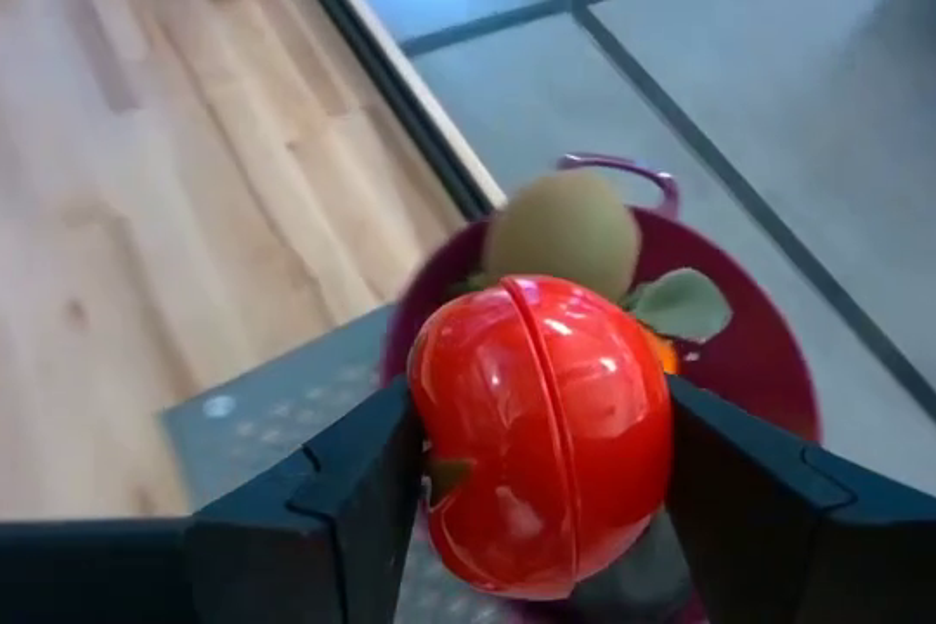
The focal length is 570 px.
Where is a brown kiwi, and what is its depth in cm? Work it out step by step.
Location: (567, 226)
Edge pixels: (493, 219), (641, 242)
Apparent span = √((641 - 493)² + (242 - 219)²) = 150 px
Actual span ≈ 4.7 cm
Depth = focal length × actual span / apparent span = 570 × 4.7 / 150 = 17.9 cm
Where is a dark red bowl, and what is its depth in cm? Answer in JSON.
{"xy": [751, 375], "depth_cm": 21.7}
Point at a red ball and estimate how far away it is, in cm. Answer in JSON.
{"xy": [541, 432], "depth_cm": 8.5}
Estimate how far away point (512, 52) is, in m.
1.784
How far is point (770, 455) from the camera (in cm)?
7.2
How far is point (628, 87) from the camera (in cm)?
178.8
